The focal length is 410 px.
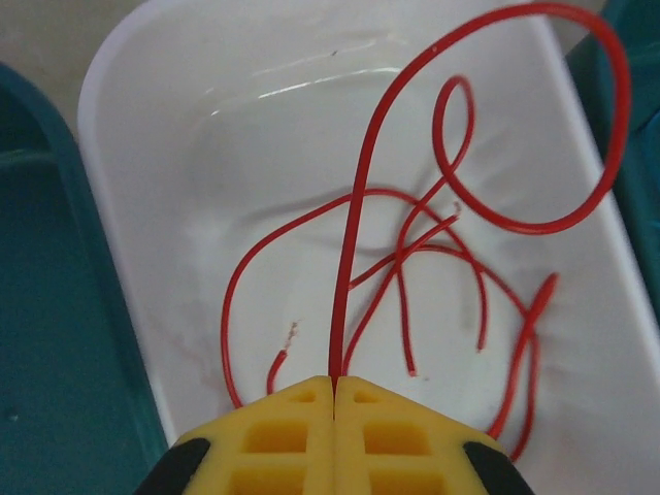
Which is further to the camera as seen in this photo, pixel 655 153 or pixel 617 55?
pixel 655 153

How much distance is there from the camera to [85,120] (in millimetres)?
124

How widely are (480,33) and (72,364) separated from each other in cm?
21.9

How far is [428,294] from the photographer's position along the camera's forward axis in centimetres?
19.3

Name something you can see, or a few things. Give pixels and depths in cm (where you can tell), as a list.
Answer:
- white tray [155, 124]: 15.7 cm
- red wire [356, 217]

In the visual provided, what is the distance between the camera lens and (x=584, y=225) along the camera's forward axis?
14.7 centimetres

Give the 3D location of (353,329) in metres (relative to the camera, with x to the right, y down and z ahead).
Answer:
(0.011, 0.038, 0.189)

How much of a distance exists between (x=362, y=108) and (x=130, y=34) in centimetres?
10.4

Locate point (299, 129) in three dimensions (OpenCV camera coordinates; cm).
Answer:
(-1.4, -5.6, 19.2)

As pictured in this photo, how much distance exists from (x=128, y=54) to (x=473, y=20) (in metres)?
0.124

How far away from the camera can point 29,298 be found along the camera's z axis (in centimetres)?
17.5

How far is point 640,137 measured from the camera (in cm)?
21.0

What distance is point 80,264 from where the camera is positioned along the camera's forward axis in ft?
0.581

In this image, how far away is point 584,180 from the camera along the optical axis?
141mm

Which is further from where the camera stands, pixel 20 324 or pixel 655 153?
pixel 655 153

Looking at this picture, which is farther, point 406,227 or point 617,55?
point 406,227

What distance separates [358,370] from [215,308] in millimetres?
71

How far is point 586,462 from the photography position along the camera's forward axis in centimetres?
17.0
